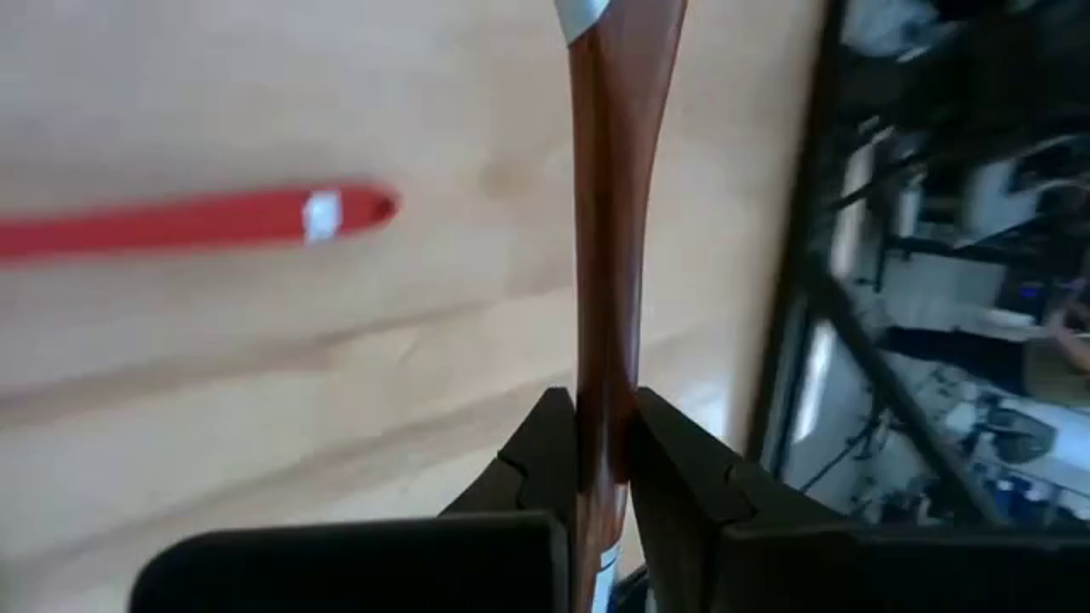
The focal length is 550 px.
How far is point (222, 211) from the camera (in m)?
0.159
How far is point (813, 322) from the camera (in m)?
0.480
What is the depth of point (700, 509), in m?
0.061
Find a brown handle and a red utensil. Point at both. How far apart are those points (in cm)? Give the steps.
Brown handle: pixel (622, 51), depth: about 6.8 cm
Red utensil: pixel (312, 213), depth: about 17.0 cm
Gap across the image: about 8.2 cm
Depth gap = 17.0 - 6.8 = 10.2 cm
Straight-line distance = sqrt(gap across the image^2 + depth gap^2) = sqrt(8.2^2 + 10.2^2) = 13.1 cm
